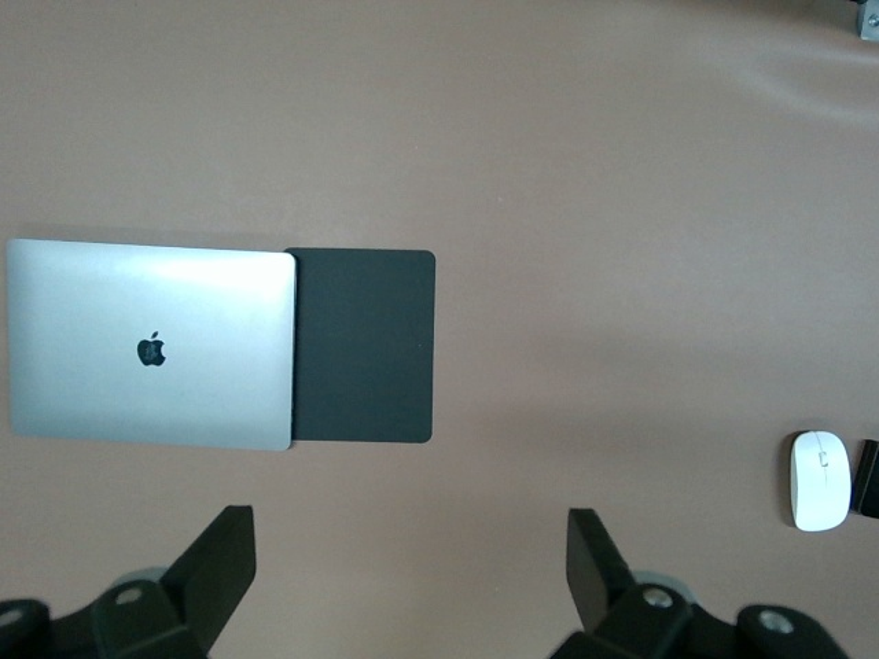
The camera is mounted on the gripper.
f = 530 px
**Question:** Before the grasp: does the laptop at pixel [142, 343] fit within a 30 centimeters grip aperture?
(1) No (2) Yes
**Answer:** (2)

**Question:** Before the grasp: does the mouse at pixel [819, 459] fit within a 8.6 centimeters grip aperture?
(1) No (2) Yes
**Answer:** (2)

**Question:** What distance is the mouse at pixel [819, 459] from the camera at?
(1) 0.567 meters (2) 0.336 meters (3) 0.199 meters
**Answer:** (1)

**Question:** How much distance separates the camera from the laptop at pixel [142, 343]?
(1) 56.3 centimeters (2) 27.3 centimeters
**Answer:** (1)

